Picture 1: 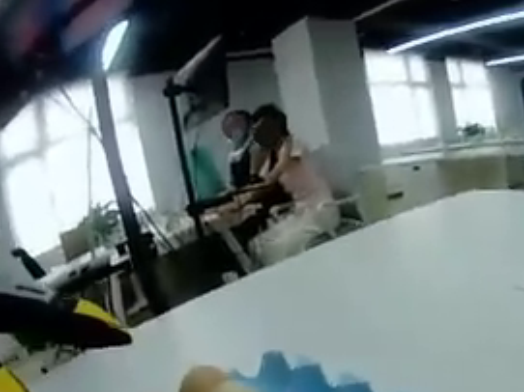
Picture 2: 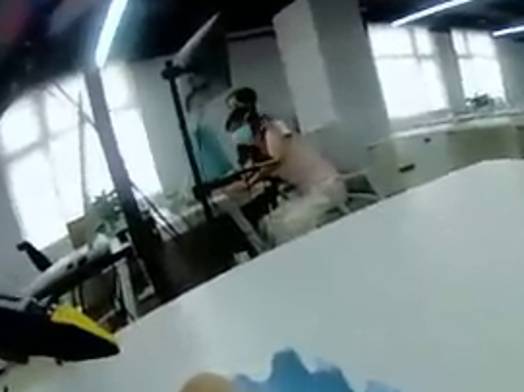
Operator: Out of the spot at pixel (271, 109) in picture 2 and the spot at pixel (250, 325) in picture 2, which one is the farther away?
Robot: the spot at pixel (271, 109) in picture 2
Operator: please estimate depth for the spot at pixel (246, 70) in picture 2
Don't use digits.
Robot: five hundred seven centimetres
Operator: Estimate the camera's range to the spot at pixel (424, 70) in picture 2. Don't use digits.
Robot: five hundred sixty-three centimetres
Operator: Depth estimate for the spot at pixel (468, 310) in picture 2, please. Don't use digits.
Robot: twenty-eight centimetres
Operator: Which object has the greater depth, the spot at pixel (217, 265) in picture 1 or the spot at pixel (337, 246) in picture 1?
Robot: the spot at pixel (217, 265) in picture 1
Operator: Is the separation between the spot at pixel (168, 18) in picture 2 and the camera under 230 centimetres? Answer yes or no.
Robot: no
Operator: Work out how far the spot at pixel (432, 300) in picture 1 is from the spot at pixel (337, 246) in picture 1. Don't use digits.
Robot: thirty-six centimetres
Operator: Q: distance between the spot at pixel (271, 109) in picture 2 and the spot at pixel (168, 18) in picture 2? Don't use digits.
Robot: one hundred seventy-nine centimetres
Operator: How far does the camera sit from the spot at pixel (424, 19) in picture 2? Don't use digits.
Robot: five hundred sixty-three centimetres
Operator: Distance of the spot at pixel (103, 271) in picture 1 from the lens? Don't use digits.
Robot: sixty-seven centimetres
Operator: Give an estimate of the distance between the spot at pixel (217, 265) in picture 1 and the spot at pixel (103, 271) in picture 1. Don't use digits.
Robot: one hundred fifty-seven centimetres
